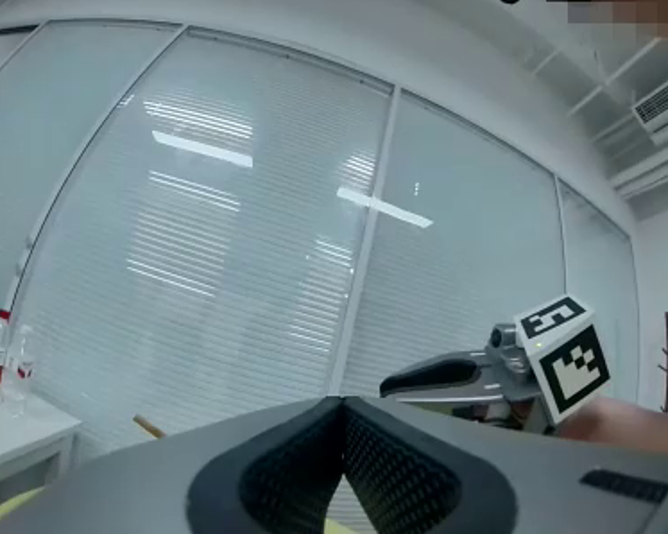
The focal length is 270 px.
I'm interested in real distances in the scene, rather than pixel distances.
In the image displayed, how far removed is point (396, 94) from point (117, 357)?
152.2 centimetres

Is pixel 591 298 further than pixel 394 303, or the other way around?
pixel 591 298

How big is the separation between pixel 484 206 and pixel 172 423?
143.0cm

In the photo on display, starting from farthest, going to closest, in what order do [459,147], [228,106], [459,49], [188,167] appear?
[459,49], [459,147], [228,106], [188,167]

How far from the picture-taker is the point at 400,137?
1.095m

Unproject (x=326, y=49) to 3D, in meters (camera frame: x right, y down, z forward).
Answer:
(-0.040, -1.083, 1.134)

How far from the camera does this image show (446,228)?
102.7 centimetres

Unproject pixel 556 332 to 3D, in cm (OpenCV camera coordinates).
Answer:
(16.9, 5.0, 16.9)

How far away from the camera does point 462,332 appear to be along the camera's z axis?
92.9 centimetres

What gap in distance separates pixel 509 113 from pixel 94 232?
84.79 inches

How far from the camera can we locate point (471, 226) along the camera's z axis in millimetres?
1061

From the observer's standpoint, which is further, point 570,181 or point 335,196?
point 570,181

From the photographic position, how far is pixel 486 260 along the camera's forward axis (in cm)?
103.7

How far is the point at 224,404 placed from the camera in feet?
2.319

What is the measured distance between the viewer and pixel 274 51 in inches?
42.31

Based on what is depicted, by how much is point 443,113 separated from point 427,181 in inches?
18.90

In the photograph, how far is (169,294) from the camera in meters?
0.742

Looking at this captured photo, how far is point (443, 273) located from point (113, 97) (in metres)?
1.505

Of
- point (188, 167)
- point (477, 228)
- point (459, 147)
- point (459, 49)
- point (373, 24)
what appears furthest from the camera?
point (459, 49)

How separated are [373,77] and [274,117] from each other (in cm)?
55.2

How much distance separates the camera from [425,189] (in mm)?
1052

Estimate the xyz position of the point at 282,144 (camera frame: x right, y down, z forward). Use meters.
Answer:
(-0.195, -0.460, 0.955)

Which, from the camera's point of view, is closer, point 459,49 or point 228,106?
point 228,106
